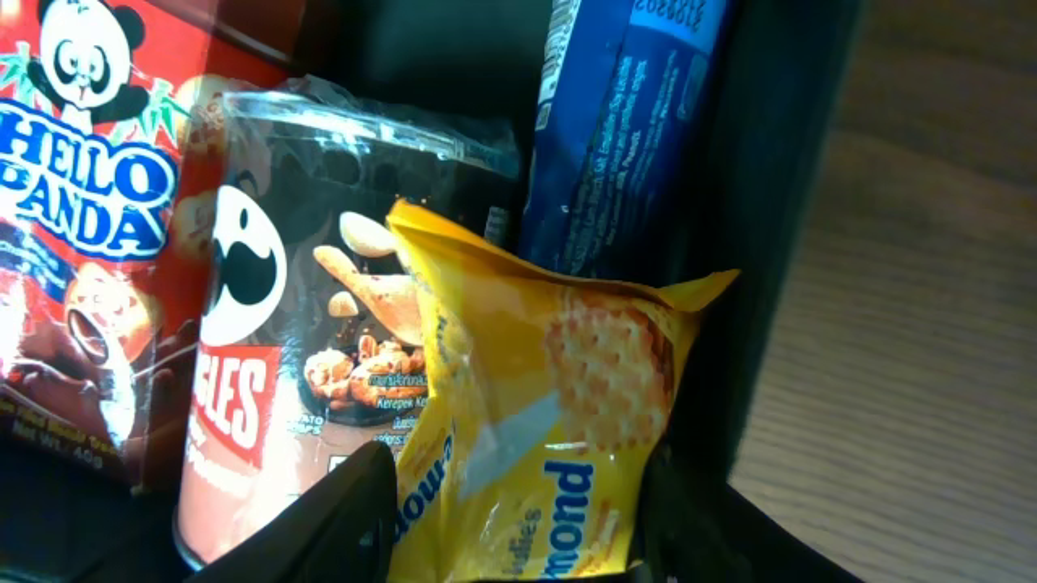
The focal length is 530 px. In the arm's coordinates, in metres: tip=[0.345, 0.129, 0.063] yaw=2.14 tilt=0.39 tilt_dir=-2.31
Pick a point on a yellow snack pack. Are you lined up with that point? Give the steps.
Yellow snack pack: pixel (556, 348)
Going straight down, the gripper lands at: (512, 482)
Offset right in the picture ≈ 0.008 m
Offset up in the picture ≈ 0.026 m
Picture right, in the arm's axes = (cos(yaw), sin(yaw)) = (cos(2.14), sin(2.14)) = (-0.539, 0.842)
Picture up, in the arm's axes = (-sin(yaw), cos(yaw)) = (-0.842, -0.539)
Move = offset right * picture right + offset up * picture up = 0.008 * (-0.539, 0.842) + 0.026 * (-0.842, -0.539) = (-0.026, -0.007) m
Target = tip + move = (0.345, 0.129) + (-0.026, -0.007) = (0.319, 0.122) m
Distance to move = sqrt((-0.026)^2 + (-0.007)^2) = 0.027 m
Lined up (within 0.02 m)? 0.027 >= 0.02, so no
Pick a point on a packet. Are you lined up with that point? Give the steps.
Packet: pixel (627, 55)
Going straight down, the gripper lands at: (512, 482)
Offset right in the picture ≈ 0.022 m
Offset up in the picture ≈ 0.084 m
Picture right, in the arm's axes = (cos(yaw), sin(yaw)) = (cos(2.14), sin(2.14)) = (-0.539, 0.842)
Picture up, in the arm's axes = (-sin(yaw), cos(yaw)) = (-0.842, -0.539)
Move = offset right * picture right + offset up * picture up = 0.022 * (-0.539, 0.842) + 0.084 * (-0.842, -0.539) = (-0.083, -0.027) m
Target = tip + move = (0.345, 0.129) + (-0.083, -0.027) = (0.262, 0.102) m
Distance to move = sqrt((-0.083)^2 + (-0.027)^2) = 0.087 m
Lined up (within 0.02 m)? 0.087 >= 0.02, so no
